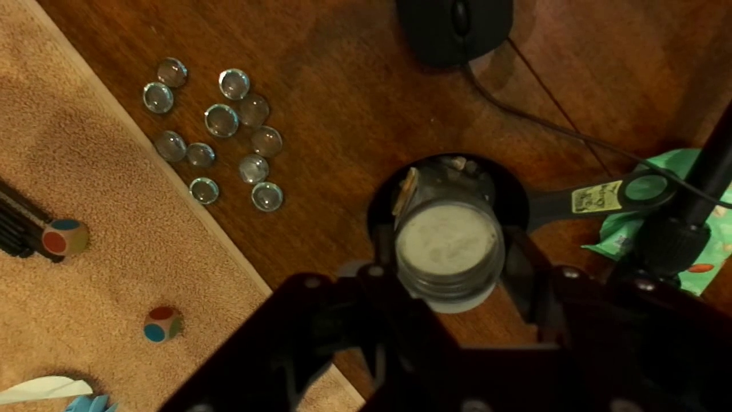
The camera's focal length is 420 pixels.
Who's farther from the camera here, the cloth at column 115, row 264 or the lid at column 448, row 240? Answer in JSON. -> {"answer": "cloth"}
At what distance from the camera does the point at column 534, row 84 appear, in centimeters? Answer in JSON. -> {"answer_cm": 25}
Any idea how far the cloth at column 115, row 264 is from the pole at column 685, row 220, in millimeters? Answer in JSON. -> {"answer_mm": 371}
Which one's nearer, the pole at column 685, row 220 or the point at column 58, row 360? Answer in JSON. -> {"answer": "pole at column 685, row 220"}
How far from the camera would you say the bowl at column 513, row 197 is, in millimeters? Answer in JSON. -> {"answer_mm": 246}
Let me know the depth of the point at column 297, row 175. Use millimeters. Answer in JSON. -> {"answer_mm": 280}
